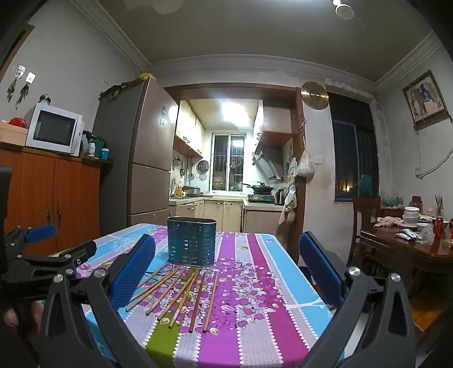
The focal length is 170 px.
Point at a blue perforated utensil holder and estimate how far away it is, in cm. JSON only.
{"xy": [191, 235], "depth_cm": 48.1}
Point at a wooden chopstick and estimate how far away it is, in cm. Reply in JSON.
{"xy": [213, 293], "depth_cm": 33.7}
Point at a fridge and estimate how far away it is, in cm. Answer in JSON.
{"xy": [136, 123], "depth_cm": 105.3}
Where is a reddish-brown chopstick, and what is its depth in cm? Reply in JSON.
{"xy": [158, 302], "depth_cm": 27.8}
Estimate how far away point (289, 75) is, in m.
1.622
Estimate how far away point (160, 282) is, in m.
0.357
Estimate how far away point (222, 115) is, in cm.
307.6
